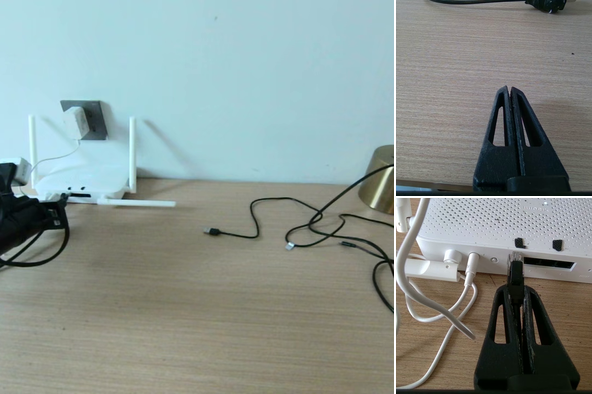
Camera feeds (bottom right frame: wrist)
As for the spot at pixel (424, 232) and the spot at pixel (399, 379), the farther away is the spot at pixel (424, 232).
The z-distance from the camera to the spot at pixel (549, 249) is 6in.
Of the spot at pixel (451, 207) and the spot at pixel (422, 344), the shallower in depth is the spot at pixel (422, 344).
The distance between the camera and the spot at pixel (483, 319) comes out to 6in.
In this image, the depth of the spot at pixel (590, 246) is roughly 6in.
